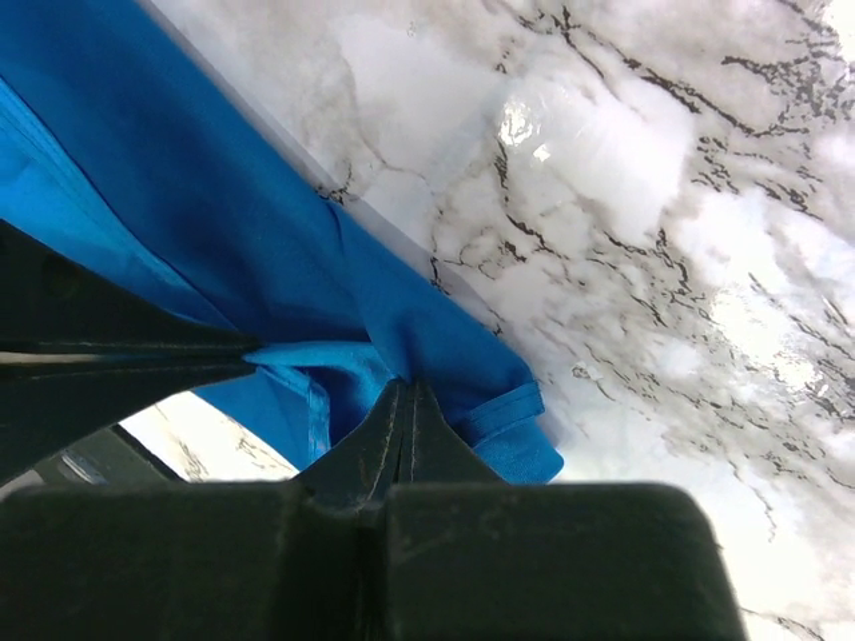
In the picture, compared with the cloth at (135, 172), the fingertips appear lower.
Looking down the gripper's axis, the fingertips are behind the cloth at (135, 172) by 2.3 inches.
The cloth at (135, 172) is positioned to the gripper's left.
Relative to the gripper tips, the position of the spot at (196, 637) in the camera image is lower.
